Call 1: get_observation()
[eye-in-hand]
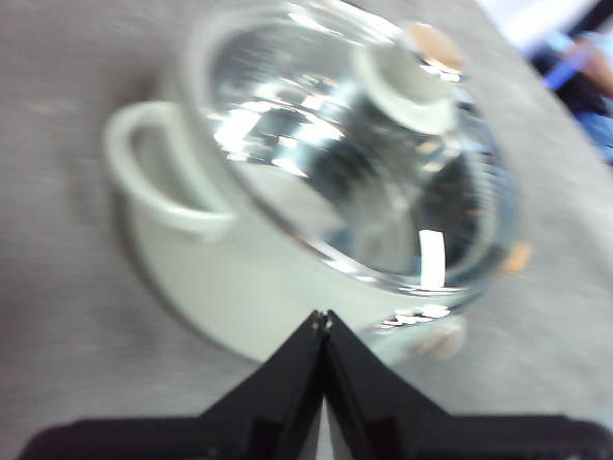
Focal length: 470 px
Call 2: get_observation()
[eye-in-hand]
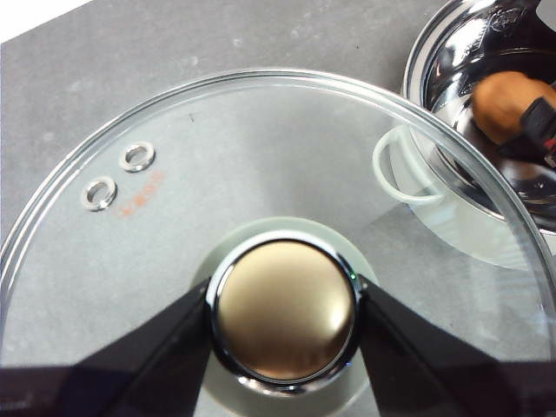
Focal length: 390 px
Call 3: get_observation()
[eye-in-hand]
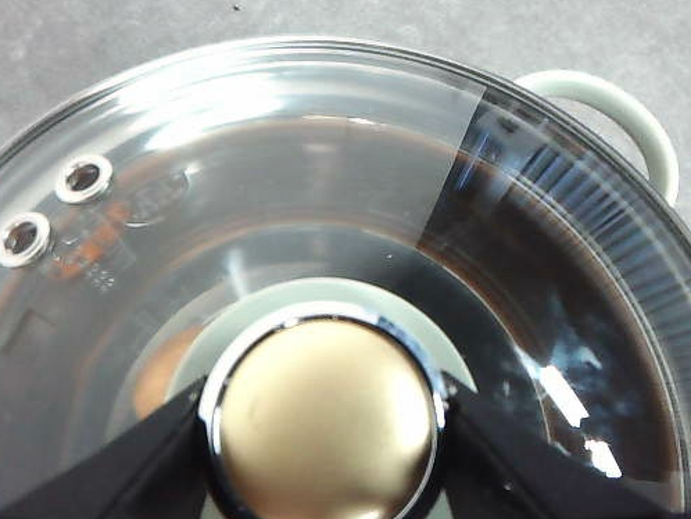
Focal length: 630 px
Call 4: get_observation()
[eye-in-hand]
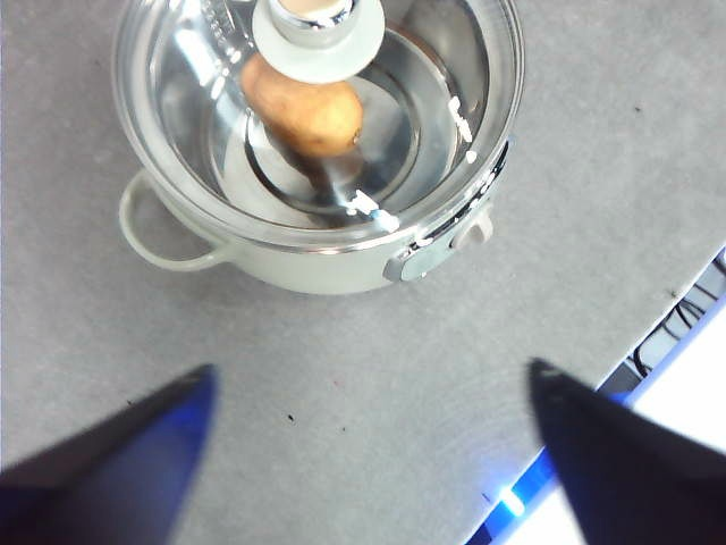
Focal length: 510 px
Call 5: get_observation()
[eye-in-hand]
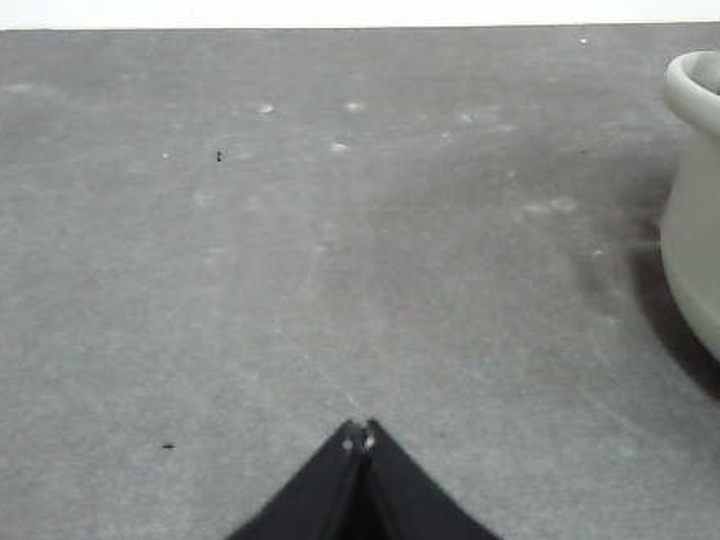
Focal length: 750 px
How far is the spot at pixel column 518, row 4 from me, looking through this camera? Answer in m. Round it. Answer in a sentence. The spot at pixel column 518, row 4 appears at a camera distance of 0.72 meters.
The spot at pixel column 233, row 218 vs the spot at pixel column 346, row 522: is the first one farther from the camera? yep
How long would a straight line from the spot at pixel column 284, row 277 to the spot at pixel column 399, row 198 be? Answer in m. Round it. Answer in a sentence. distance from the spot at pixel column 284, row 277 to the spot at pixel column 399, row 198 is roughly 0.10 meters
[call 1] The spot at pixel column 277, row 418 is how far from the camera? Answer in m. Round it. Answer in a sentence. The spot at pixel column 277, row 418 has a depth from the camera of 0.08 meters.
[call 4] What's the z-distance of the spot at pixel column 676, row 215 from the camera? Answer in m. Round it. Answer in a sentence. The camera is separated from the spot at pixel column 676, row 215 by 0.44 meters.
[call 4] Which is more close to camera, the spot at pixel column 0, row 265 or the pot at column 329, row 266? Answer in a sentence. Between the pot at column 329, row 266 and the spot at pixel column 0, row 265, the nearer to the camera turns out to be the pot at column 329, row 266.
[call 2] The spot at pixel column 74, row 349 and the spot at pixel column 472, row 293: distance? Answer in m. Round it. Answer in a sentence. As the crow flies, the spot at pixel column 74, row 349 to the spot at pixel column 472, row 293 is 0.42 meters.
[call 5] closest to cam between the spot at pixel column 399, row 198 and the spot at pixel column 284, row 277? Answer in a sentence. Weighing the spot at pixel column 399, row 198 against the spot at pixel column 284, row 277 for camera distance, the nearer is the spot at pixel column 284, row 277.
